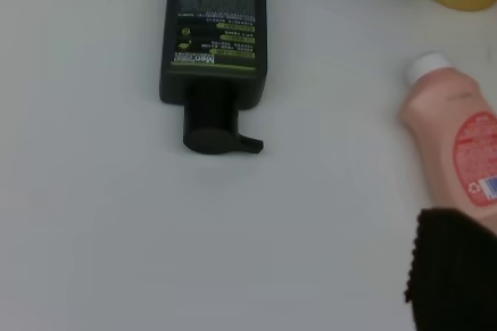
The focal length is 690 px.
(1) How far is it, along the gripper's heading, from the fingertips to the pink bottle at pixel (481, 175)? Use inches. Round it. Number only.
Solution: 9
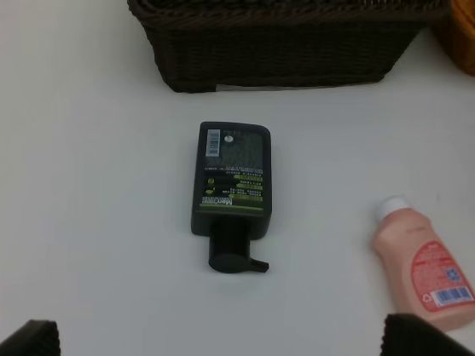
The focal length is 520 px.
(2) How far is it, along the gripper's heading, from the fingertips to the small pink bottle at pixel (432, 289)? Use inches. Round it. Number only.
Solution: 9
